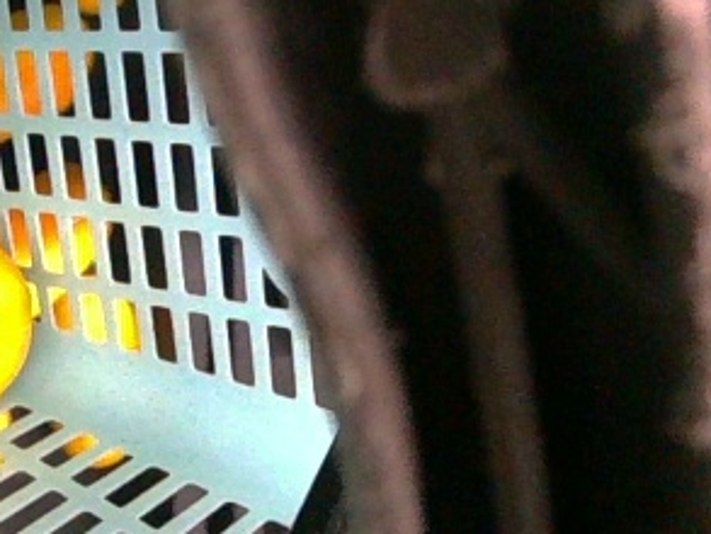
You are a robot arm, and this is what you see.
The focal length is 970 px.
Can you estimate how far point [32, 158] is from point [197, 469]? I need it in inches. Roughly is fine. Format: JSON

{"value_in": 5}

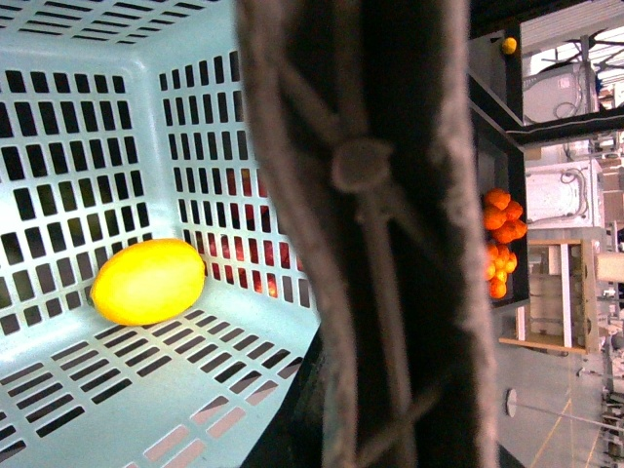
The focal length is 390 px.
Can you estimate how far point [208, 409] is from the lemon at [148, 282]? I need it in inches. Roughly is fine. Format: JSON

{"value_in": 5}

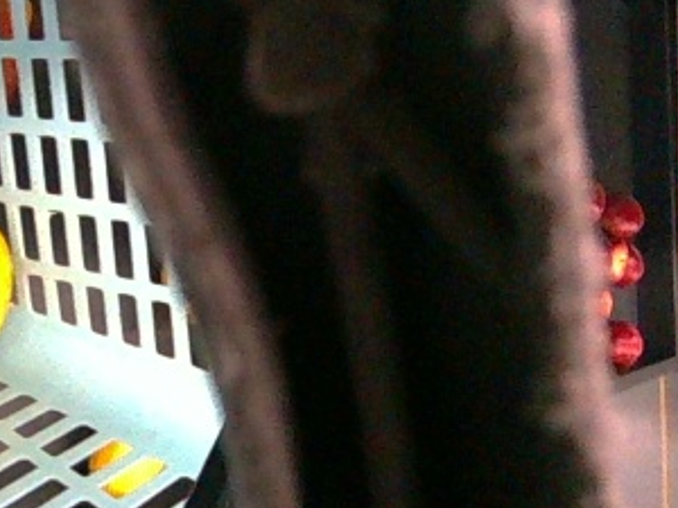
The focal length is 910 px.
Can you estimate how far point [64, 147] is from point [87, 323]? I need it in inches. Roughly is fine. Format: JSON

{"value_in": 3}

